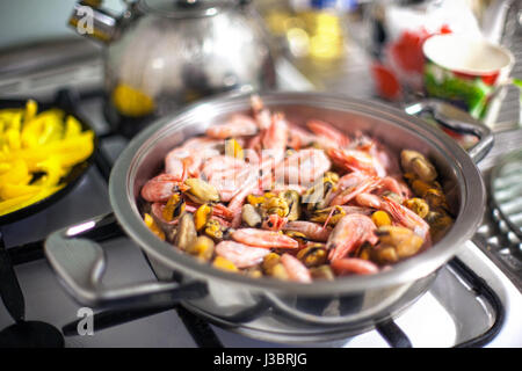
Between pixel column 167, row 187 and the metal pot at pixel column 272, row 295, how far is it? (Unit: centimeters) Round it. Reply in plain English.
approx 15cm
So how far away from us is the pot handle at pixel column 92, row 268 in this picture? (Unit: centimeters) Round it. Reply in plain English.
Close to 49cm.
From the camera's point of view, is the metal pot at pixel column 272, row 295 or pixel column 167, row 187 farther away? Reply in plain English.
Pixel column 167, row 187 is the farther one.
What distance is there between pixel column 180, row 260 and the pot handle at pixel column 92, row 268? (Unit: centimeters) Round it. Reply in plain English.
I'd say 6cm.
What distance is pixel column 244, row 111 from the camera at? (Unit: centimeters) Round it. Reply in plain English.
Approximately 68cm.
